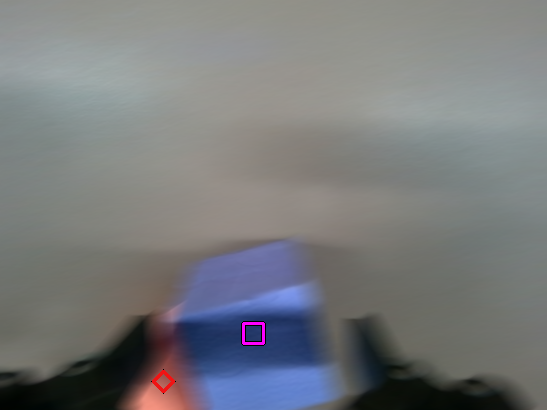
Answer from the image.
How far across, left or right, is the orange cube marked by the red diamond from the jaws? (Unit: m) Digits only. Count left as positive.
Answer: +0.038
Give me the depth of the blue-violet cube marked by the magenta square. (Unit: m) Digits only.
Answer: 0.135
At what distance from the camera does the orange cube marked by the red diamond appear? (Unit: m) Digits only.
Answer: 0.141
